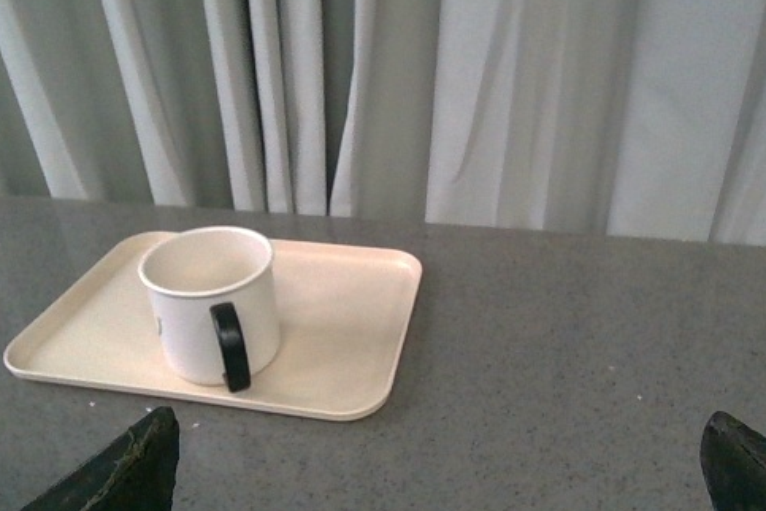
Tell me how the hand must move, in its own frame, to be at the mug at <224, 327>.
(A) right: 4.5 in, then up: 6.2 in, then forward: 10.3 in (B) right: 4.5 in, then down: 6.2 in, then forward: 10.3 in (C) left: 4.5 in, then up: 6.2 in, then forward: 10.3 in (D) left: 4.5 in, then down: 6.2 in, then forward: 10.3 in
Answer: D
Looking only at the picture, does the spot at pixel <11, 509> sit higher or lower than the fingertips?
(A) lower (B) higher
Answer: A
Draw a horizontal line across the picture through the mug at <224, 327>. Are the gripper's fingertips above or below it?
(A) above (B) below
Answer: B
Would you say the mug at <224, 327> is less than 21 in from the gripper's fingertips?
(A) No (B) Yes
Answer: B
